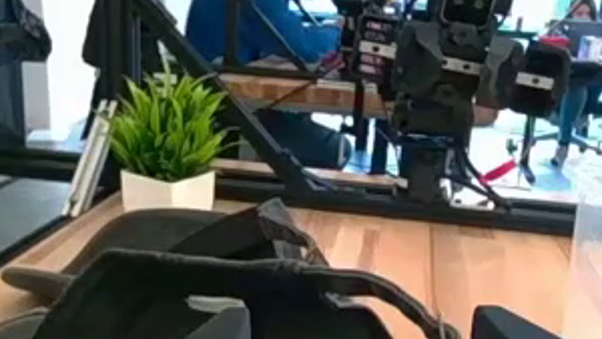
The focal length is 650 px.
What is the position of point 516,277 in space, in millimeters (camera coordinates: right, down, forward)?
(209, 105, 620)

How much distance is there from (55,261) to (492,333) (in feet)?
1.84

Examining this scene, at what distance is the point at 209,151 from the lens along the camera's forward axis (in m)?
0.64

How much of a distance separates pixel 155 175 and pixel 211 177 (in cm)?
5.9

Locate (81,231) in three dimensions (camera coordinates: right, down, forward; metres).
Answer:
(-0.223, 0.064, 0.665)

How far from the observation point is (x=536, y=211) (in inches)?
30.53

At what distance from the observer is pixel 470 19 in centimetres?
59.9

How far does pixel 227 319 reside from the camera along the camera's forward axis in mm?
99

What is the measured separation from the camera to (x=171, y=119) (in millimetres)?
615

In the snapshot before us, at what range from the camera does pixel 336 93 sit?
6.285 feet

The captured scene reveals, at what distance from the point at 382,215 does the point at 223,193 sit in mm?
194

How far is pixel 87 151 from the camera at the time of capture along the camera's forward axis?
0.73 meters

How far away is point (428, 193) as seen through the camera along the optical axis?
771 millimetres

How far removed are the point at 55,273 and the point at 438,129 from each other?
1.389ft

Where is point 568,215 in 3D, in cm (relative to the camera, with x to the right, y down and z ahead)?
(31.8, 5.5, 76.3)

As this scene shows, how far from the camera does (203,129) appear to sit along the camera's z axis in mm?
627
